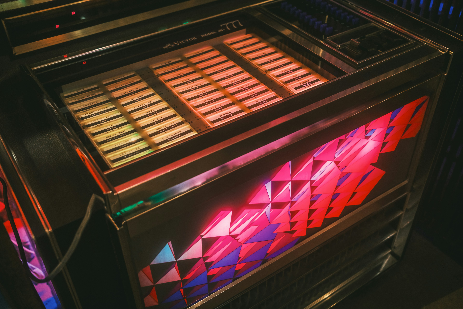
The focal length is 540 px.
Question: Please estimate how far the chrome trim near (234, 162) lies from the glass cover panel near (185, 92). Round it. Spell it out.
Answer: twenty-three centimetres

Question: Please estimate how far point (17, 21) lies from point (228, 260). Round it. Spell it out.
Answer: seventy-one centimetres

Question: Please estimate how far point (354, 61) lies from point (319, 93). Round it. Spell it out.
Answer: fourteen centimetres

